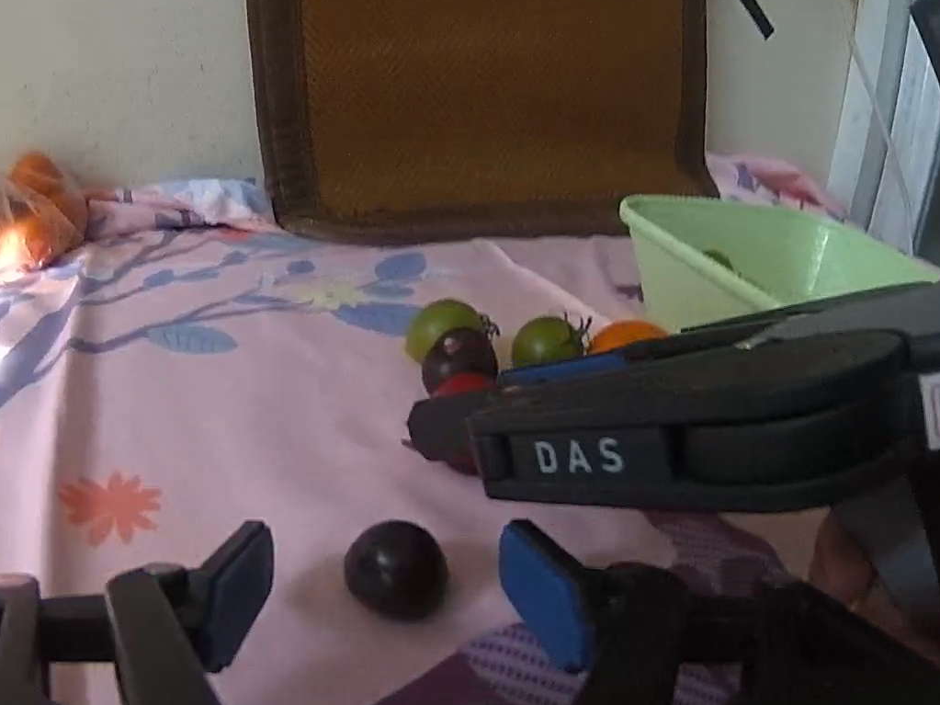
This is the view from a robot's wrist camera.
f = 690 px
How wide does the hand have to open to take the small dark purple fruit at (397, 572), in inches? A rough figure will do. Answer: 1in
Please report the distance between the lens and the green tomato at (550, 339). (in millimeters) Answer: 245mm
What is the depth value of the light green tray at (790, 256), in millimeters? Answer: 350mm
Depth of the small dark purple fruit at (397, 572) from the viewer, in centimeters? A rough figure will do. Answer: 15cm
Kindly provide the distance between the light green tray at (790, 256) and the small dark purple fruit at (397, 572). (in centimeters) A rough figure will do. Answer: 33cm
